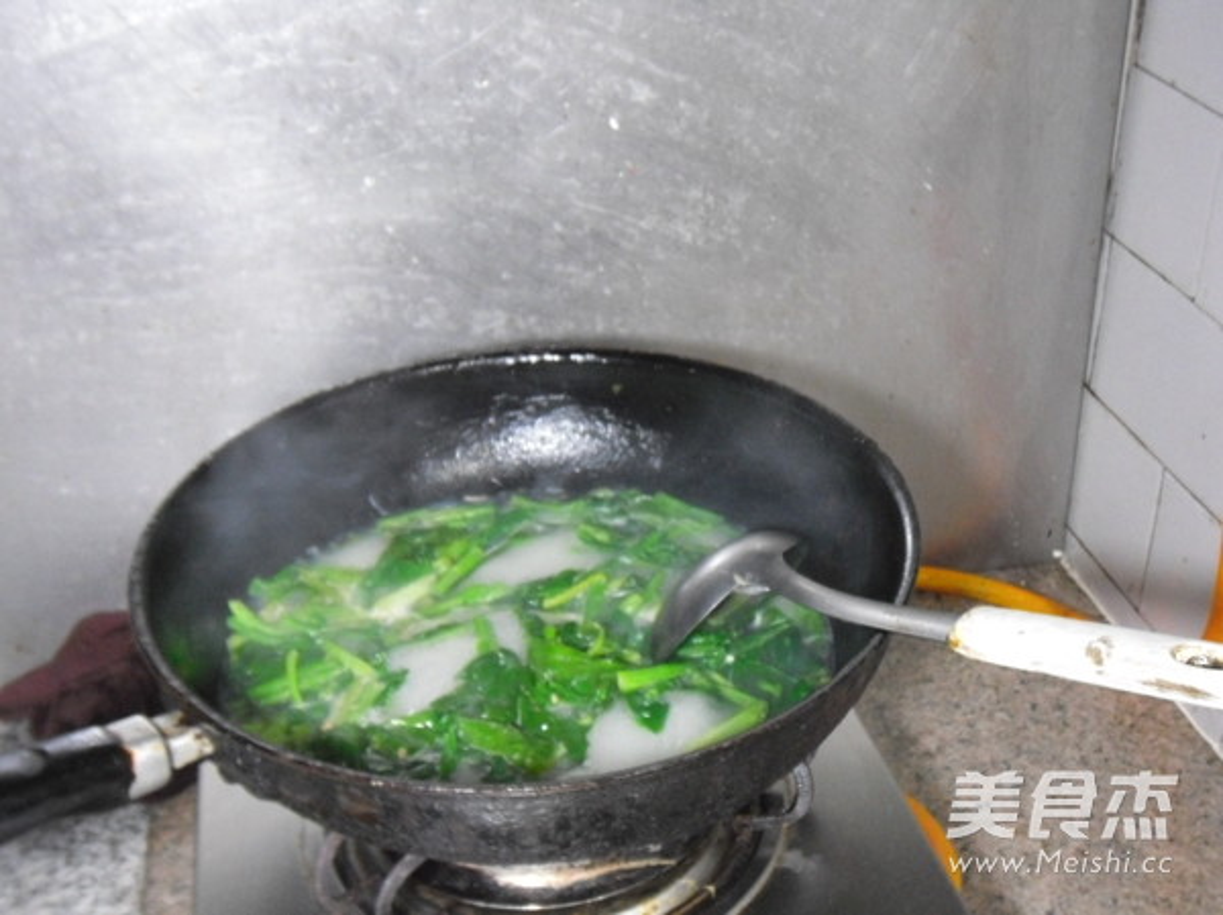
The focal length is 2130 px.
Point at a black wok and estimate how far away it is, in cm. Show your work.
Location: (522, 453)
Opposite edges: (137, 606), (914, 526)
Apparent size = √((914 − 137)² + (606 − 526)²) = 781 px
True size ≈ 32.6 cm
Depth = focal length × true size ÷ apparent size = 2130 × 32.6 ÷ 781 = 88.9 cm
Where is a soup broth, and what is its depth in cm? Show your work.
Location: (510, 644)
Opposite edges: (229, 653), (828, 632)
Apparent size = √((828 − 229)² + (653 − 632)²) = 599 px
True size ≈ 24.1 cm
Depth = focal length × true size ÷ apparent size = 2130 × 24.1 ÷ 599 = 85.7 cm
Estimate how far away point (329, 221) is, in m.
0.935
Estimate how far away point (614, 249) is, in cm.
95.8
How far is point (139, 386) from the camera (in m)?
0.964
